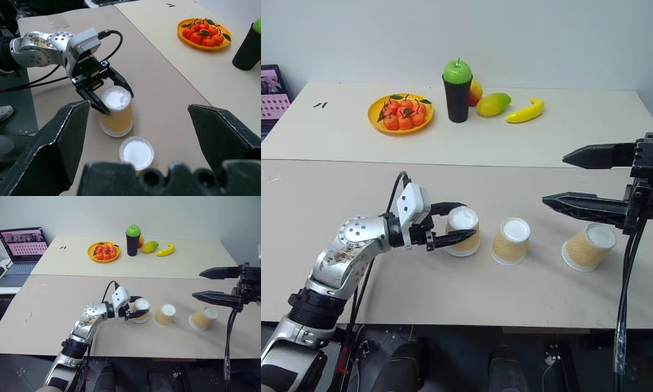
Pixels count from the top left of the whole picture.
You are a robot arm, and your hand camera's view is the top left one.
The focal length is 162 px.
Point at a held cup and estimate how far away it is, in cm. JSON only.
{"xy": [115, 110], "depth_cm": 27.4}
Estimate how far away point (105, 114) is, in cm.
28.7
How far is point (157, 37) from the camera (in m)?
0.579
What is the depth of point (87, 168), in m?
0.049
